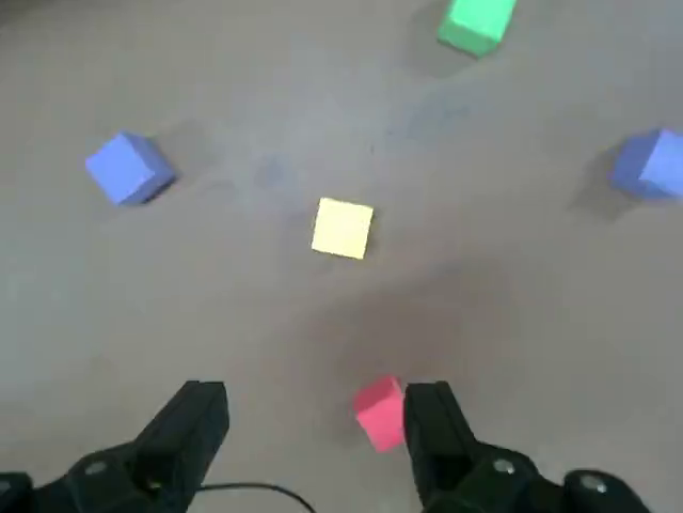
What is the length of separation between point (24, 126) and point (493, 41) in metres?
0.577

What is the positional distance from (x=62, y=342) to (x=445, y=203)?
55.1cm

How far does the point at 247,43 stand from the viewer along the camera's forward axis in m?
0.500

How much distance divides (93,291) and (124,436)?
0.215 meters

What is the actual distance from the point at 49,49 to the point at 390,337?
0.560 metres

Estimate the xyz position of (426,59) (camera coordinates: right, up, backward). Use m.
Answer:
(0.099, 0.246, -0.501)

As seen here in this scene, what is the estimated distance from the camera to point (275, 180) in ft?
1.724

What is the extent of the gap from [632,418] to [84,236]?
31.13 inches

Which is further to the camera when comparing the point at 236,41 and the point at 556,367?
the point at 556,367

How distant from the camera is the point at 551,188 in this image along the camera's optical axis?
1.718 feet

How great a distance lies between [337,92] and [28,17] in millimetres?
385

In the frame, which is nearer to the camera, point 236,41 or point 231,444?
point 236,41

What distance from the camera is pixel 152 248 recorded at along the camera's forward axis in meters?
0.541

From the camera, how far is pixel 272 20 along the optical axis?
49.6 cm

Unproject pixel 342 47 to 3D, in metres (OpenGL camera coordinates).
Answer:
(-0.003, 0.259, -0.500)

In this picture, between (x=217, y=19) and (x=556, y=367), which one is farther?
(x=556, y=367)

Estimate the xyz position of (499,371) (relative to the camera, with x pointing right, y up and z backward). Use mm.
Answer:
(213, -152, -566)

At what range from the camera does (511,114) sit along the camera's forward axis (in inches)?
20.06

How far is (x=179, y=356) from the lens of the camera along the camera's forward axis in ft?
1.855

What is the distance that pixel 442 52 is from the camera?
1.638 feet

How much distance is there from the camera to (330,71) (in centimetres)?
50.4
